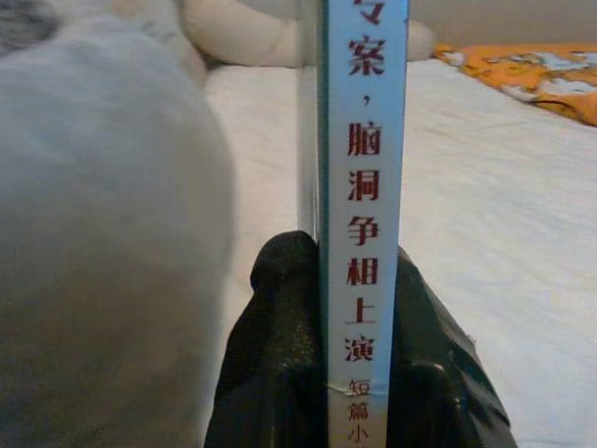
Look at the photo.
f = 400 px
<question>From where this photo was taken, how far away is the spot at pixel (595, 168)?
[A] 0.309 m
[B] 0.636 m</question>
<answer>B</answer>
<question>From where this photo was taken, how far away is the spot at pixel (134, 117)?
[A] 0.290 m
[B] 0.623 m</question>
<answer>A</answer>
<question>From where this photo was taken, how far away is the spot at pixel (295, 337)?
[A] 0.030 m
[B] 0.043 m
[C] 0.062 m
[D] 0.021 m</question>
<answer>C</answer>
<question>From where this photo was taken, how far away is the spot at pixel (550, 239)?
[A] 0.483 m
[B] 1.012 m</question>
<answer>A</answer>
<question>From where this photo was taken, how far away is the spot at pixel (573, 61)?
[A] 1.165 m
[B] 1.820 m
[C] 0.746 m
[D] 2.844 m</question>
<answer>A</answer>
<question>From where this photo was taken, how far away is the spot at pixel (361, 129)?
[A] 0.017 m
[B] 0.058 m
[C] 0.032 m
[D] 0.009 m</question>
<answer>B</answer>
